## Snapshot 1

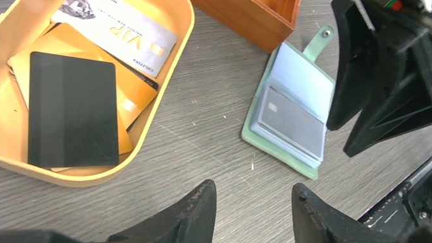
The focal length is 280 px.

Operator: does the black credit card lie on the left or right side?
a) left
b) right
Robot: a)
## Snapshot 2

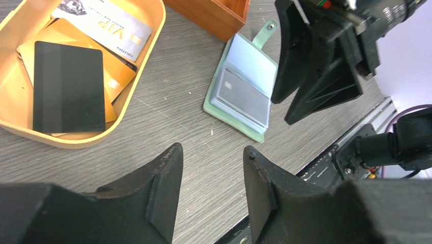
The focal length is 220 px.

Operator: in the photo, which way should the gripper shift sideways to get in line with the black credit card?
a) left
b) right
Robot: a)
